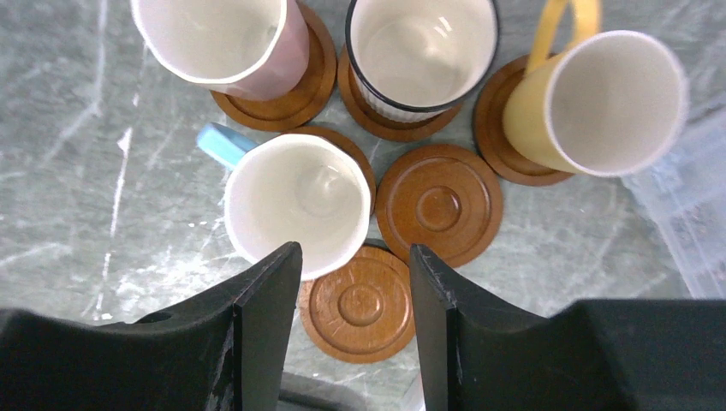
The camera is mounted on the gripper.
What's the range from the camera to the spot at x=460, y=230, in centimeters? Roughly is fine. Approximately 32 cm
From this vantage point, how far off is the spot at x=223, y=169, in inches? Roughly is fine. Approximately 13 in
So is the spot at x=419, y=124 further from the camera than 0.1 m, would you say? Yes
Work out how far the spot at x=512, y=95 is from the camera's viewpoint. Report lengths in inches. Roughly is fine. Approximately 11 in
